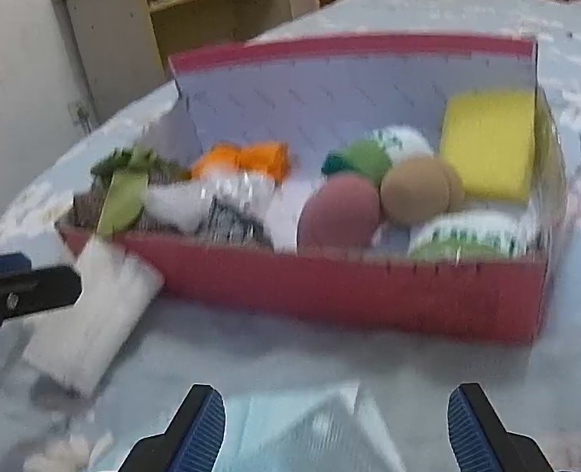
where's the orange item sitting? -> It's in the open box, next to a crumpled silvery-white item.
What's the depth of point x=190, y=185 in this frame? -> About 27.5 cm
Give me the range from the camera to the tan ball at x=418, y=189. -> About 22.6 cm
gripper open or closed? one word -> Open
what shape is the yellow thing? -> Rectangular block
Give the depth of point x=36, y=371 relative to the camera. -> About 23.2 cm
